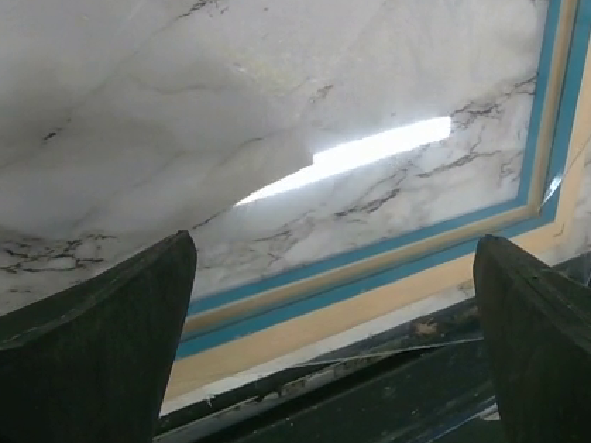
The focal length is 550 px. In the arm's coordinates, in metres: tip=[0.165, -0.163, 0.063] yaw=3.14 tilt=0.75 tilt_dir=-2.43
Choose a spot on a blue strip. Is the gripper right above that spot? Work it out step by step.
Blue strip: pixel (202, 342)
Spot straight below the gripper: (256, 186)
Error right in the picture ≈ -0.027 m
Error up in the picture ≈ -0.051 m
Picture right, in the arm's axes = (cos(yaw), sin(yaw)) = (cos(3.14), sin(3.14)) = (-1.000, 0.002)
Picture up, in the arm's axes = (-sin(yaw), cos(yaw)) = (-0.002, -1.000)
Move = error right × picture right + error up × picture up = -0.027 × (-1.000, 0.002) + (-0.051) × (-0.002, -1.000) = (0.027, 0.051) m
Goal = tip + move = (0.165, -0.163) + (0.027, 0.051) = (0.192, -0.112) m
Distance to move = √(0.027² + 0.051²) = 0.058 m
Lined up (within 0.02 m)? 0.058 ≥ 0.02, so no
